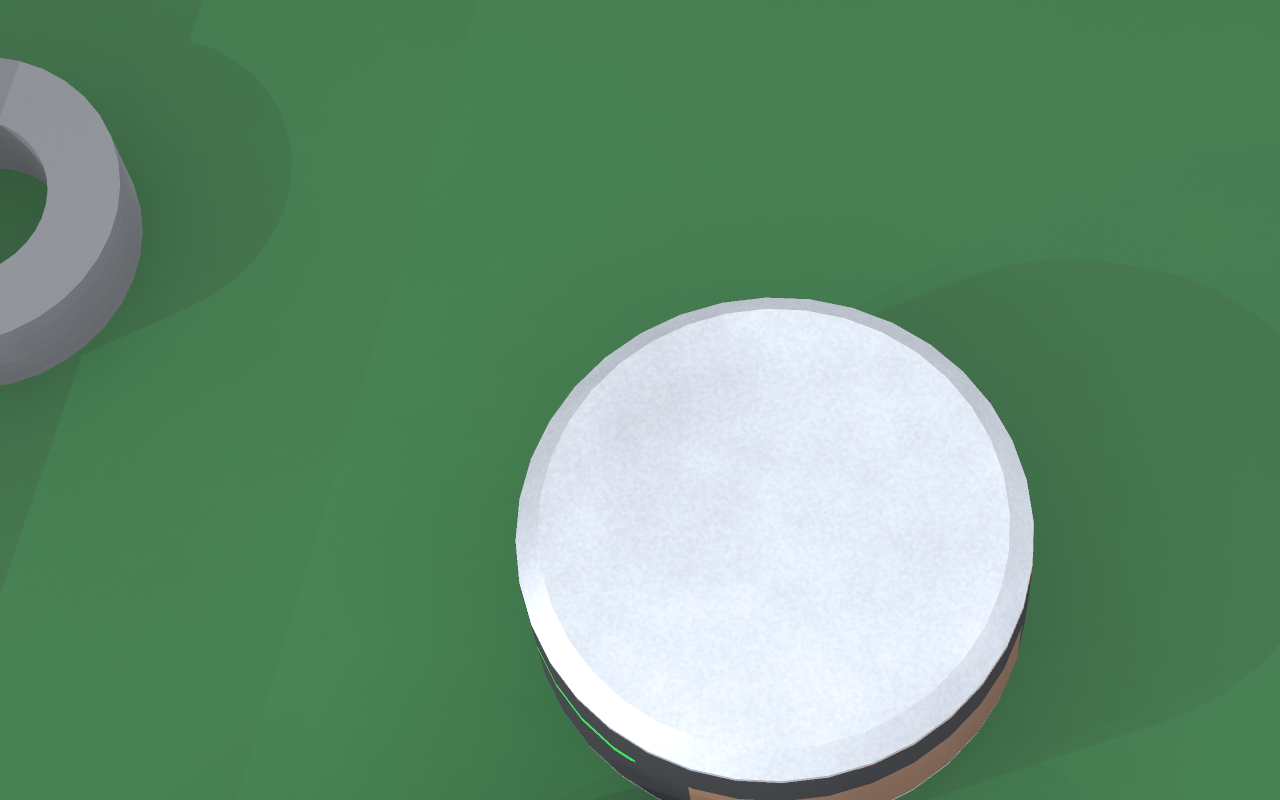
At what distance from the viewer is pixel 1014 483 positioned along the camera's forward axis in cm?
50.8

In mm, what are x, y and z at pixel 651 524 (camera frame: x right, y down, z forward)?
(2, 20, 508)

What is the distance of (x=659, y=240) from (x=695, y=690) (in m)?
0.104

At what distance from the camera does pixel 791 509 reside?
507mm

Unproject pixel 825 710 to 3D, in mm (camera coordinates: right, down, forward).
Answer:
(29, 49, 493)

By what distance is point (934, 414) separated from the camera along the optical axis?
1.681 ft

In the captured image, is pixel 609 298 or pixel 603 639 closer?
pixel 603 639

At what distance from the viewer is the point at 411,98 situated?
1.913ft

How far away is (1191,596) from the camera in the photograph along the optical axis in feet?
1.751

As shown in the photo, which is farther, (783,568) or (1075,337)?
(1075,337)

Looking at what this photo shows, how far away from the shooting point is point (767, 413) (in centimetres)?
51.5

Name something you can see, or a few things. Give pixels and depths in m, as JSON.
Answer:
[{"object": "can", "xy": [776, 555], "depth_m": 0.504}]

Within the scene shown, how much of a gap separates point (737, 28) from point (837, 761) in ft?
0.517

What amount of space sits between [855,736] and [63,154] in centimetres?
18.3

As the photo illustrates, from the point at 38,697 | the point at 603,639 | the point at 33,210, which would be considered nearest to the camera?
the point at 603,639

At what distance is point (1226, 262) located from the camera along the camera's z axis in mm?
559

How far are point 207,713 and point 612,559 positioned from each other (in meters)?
0.082

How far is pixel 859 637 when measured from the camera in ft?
1.633
